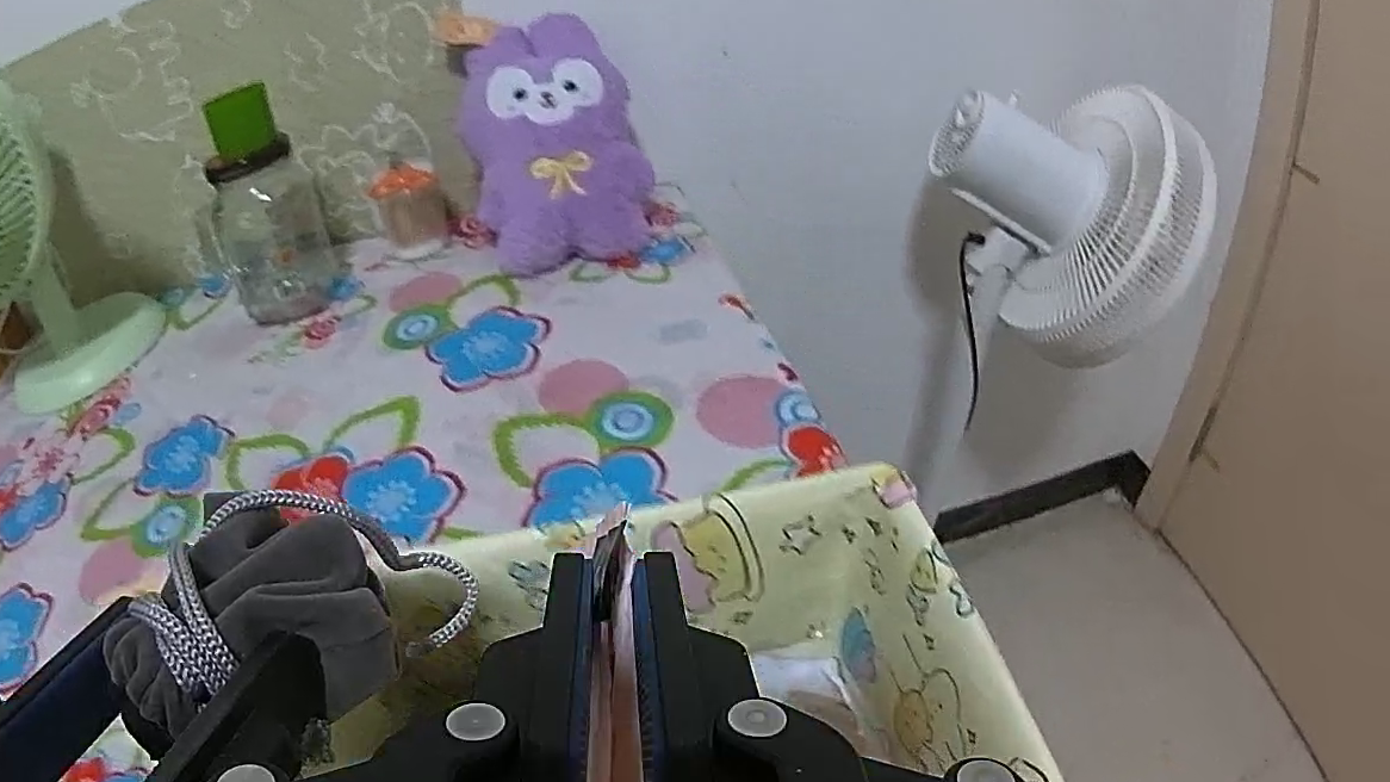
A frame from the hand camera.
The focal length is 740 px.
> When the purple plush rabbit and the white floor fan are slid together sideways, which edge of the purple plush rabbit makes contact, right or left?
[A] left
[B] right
[B] right
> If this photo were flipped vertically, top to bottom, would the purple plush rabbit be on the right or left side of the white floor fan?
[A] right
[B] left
[B] left
